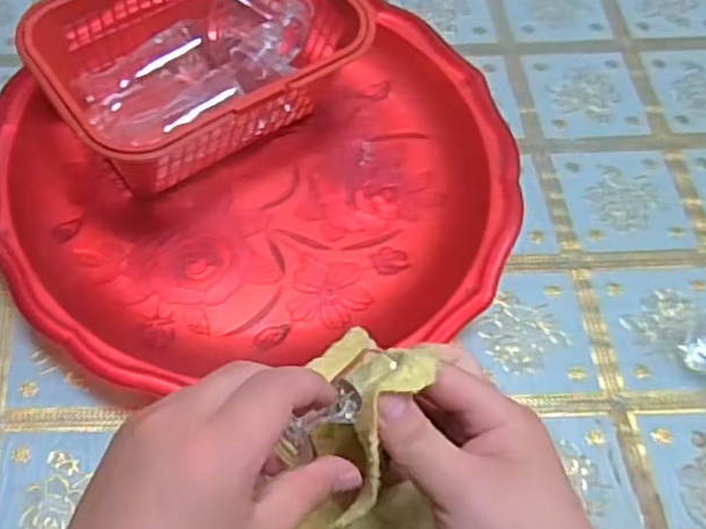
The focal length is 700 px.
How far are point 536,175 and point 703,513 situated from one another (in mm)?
245

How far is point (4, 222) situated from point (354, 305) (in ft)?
0.773

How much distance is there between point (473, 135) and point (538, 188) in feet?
0.215

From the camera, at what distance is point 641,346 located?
0.503m

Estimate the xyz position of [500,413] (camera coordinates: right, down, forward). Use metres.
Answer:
(0.060, 0.064, 0.316)

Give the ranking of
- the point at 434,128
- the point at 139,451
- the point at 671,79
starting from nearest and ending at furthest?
the point at 139,451, the point at 434,128, the point at 671,79

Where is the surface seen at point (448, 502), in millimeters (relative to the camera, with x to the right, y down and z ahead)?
(36, 95, 293)

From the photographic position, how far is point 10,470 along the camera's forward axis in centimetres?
38.4

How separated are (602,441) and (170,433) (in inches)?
12.26

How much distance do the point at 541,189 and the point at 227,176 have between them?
0.230 m

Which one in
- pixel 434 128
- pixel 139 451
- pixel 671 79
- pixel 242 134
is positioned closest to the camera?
pixel 139 451

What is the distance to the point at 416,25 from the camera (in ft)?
1.846

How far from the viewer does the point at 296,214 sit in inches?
19.63

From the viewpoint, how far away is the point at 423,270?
0.484 meters

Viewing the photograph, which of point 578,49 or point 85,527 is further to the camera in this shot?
point 578,49

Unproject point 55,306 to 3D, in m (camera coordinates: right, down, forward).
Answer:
(-0.183, 0.026, 0.404)

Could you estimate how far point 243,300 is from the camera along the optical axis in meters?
0.458

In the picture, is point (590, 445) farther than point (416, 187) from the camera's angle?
No

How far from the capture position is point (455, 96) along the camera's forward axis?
1.775 ft

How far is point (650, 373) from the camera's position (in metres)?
0.492

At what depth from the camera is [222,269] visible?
18.31 inches

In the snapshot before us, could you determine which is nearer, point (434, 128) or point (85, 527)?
point (85, 527)

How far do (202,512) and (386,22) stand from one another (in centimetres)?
43.0
